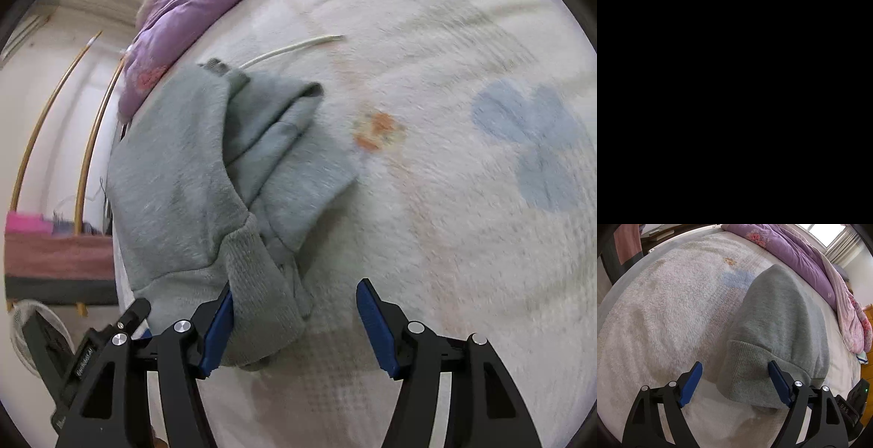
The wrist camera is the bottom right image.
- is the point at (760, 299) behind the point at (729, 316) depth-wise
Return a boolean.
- false
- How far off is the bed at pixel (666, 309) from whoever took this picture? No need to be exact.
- 137 mm
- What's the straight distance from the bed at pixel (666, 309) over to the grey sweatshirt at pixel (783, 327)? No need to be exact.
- 169 mm
